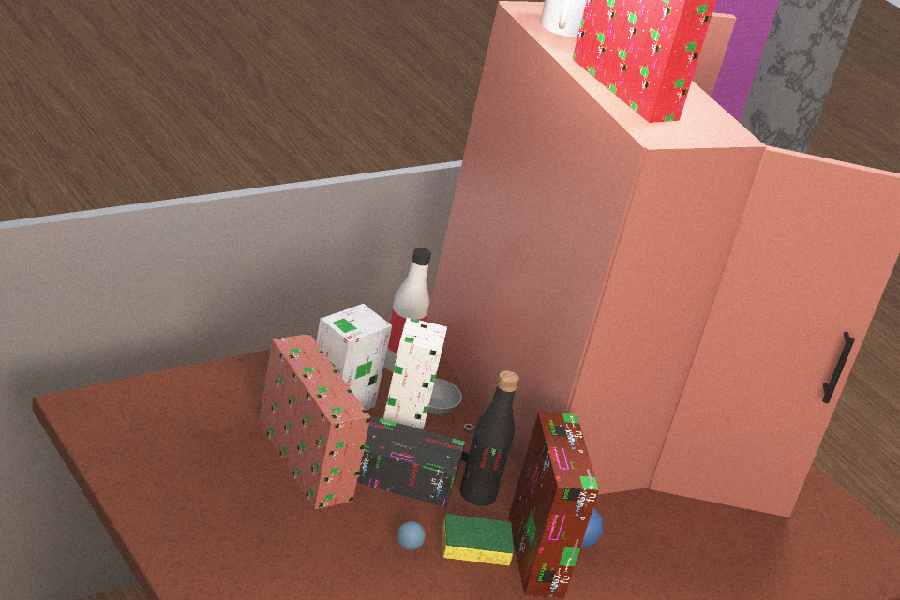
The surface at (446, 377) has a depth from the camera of 2.64 m.
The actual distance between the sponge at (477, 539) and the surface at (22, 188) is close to 2.41 m.
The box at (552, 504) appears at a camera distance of 2.12 m.
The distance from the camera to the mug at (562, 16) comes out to 2.30 m.
